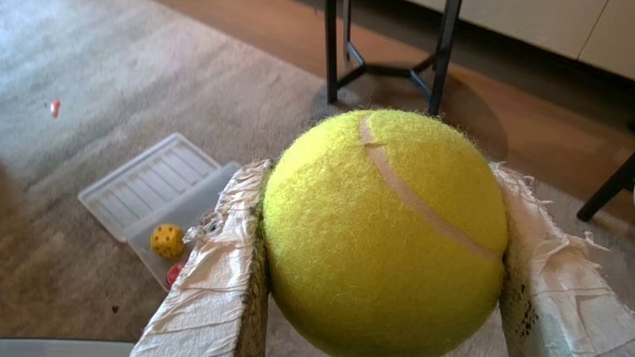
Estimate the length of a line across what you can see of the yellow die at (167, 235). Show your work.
Actual size: about 7.0 cm
Edge pixels: (167, 223), (167, 258)
Size in the image = 258 - 223 = 35 px
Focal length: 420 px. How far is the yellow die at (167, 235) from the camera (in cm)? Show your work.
Distance from the camera = focal length * actual size / size in the image = 420 * 7.0 / 35 = 84.0 cm
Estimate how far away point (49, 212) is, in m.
0.920
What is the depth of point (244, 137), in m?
1.065
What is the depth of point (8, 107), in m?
1.125
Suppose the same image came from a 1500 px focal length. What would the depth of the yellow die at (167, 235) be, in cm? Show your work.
Distance from the camera = focal length * actual size / size in the image = 1500 * 7.0 / 35 = 300.0 cm
